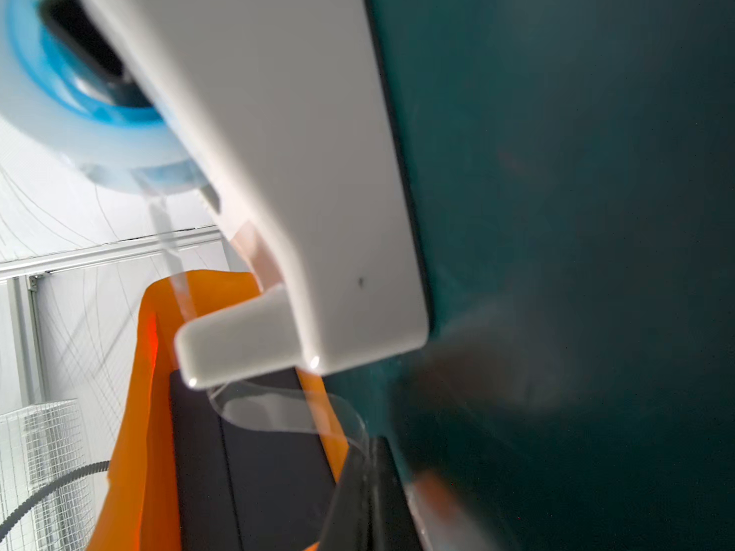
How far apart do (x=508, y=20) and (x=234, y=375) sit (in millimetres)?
68

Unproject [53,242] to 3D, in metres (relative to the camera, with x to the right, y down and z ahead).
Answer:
(-0.610, -0.060, 0.630)

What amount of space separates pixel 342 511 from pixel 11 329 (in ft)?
2.950

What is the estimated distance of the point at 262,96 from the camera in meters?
0.054

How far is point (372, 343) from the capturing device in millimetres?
67

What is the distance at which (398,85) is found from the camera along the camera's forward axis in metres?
0.060

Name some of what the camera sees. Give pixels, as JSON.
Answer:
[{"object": "clear tape", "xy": [289, 415]}]

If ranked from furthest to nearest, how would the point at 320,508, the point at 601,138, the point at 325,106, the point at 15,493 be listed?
the point at 15,493 > the point at 320,508 > the point at 325,106 > the point at 601,138

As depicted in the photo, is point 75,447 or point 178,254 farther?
point 178,254

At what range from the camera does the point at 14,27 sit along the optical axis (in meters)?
0.063

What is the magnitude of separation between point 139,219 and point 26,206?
0.558 ft

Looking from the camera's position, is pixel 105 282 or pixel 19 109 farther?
pixel 105 282

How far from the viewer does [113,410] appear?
26.55 inches

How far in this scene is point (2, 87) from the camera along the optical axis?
63 millimetres

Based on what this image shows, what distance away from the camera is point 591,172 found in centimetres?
3.8

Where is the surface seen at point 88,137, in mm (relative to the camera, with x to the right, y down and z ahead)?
(-59, -27, 68)

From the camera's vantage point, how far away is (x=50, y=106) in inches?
2.58

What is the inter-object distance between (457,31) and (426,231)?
31mm
